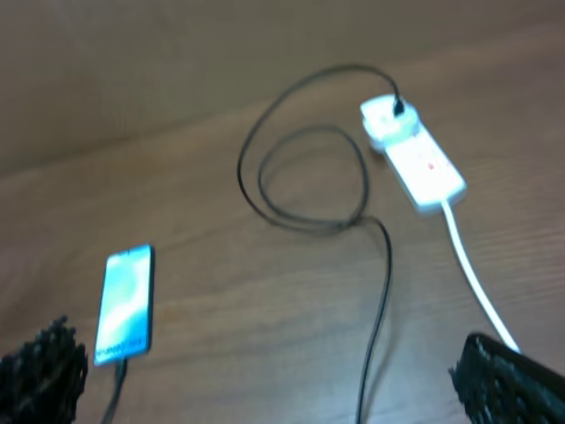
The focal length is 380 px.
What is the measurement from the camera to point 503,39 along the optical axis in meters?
0.632

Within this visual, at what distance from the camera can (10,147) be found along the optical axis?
755 millimetres

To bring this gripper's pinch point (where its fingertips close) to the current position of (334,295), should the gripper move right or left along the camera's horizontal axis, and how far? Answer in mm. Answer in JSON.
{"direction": "right", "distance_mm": 62}

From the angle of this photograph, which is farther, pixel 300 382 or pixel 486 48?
pixel 486 48

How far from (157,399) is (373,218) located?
334mm

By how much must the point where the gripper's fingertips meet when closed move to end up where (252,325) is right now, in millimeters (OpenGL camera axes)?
(-33, -99, -352)

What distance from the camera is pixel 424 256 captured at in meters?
0.443

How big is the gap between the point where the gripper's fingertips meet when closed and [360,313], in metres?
0.347

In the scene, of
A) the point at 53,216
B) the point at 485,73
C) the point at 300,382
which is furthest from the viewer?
the point at 53,216

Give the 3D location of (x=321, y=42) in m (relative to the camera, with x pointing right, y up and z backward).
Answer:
(0.066, 0.283, -0.637)

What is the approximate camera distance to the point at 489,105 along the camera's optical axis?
554 mm

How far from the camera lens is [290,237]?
0.508 metres

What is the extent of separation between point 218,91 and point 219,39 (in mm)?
98

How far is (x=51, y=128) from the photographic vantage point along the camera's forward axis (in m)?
0.726

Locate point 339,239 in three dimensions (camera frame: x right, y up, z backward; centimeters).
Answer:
(7.2, -3.5, -48.6)

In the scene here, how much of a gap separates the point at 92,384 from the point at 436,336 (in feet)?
1.311

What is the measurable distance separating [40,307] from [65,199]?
21.9 cm

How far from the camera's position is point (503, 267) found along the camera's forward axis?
411 millimetres

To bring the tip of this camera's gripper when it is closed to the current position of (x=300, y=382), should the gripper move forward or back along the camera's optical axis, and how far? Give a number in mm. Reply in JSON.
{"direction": "forward", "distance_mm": 301}

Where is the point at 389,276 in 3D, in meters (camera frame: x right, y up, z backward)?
(0.122, -0.073, -0.438)

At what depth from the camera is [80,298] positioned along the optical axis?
539 millimetres

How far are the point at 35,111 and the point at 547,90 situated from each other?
0.847 meters

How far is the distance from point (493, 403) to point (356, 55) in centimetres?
66.0

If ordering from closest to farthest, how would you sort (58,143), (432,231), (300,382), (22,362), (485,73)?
(22,362), (300,382), (432,231), (485,73), (58,143)

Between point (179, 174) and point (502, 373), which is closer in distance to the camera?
point (502, 373)

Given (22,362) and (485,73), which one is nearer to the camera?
(22,362)

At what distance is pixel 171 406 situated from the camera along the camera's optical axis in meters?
0.415
